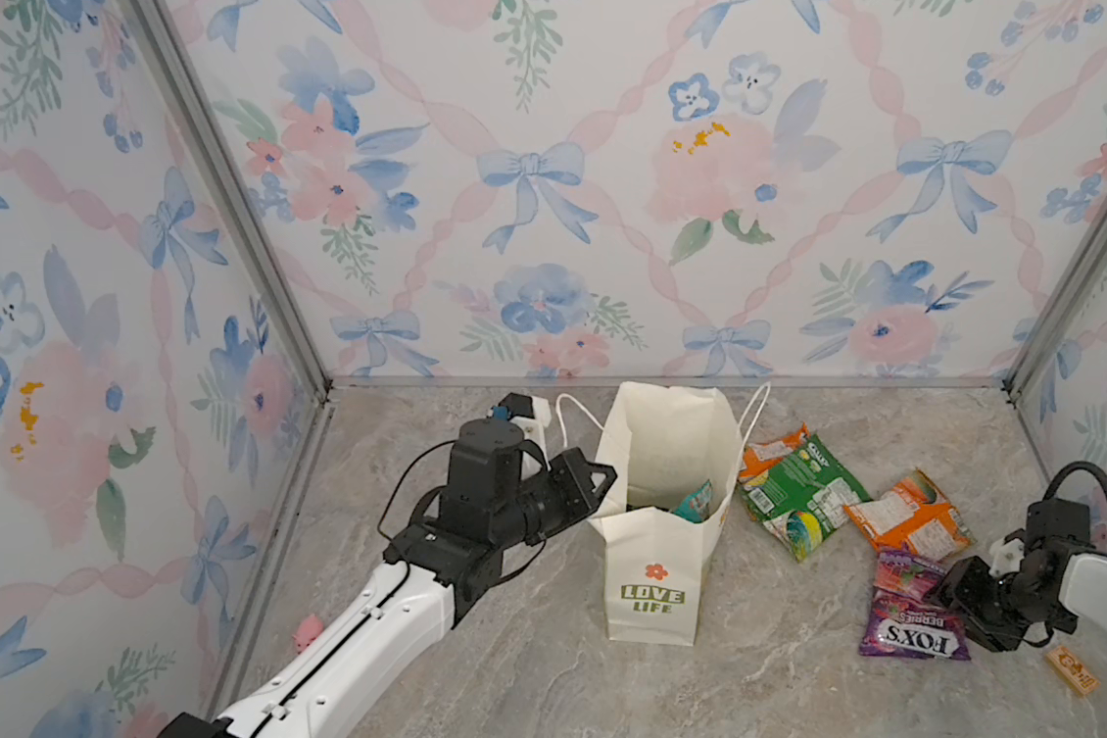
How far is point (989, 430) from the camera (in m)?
1.178
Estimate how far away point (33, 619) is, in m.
0.655
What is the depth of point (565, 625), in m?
0.954
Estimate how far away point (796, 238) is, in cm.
106.4
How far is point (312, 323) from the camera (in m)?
1.174
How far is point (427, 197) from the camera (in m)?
1.012
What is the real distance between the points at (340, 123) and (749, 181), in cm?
53.8
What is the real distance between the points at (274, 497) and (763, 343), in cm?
82.6
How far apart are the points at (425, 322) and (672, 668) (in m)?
0.668
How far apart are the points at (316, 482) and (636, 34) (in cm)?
76.4
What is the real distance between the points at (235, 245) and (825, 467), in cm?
89.4
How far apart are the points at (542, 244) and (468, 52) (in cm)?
26.9
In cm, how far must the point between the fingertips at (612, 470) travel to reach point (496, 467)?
21.3
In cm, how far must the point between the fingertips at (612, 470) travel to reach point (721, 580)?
28.1
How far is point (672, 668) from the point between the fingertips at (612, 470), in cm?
28.1
